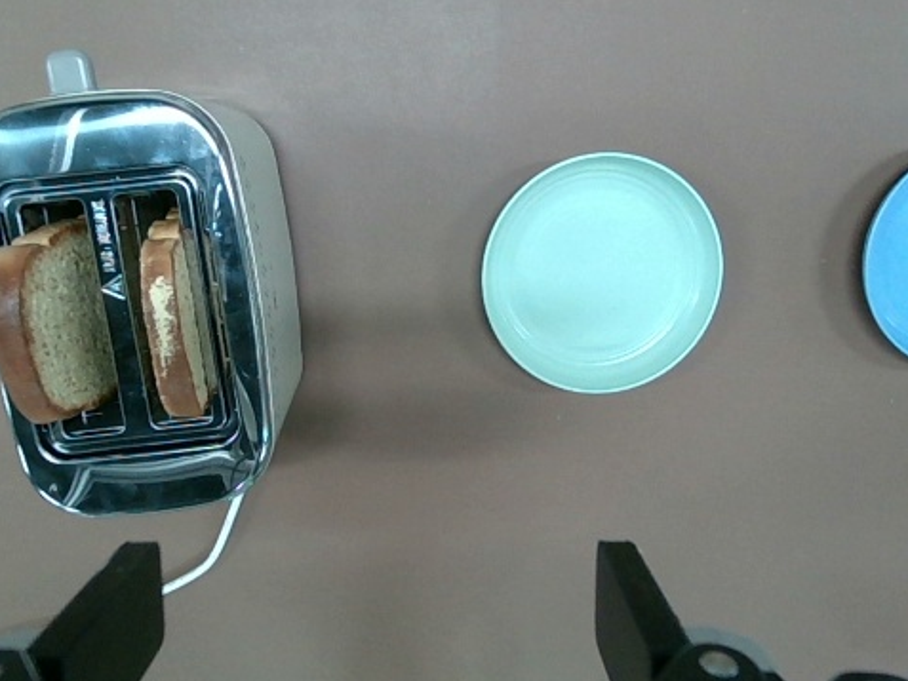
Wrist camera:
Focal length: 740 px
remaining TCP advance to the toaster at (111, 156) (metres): 0.246
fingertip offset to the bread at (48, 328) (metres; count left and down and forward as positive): [0.194, -0.015, 0.230]
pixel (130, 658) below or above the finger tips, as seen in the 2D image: below
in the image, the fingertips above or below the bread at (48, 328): below
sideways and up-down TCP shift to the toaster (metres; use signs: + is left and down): [0.163, -0.107]
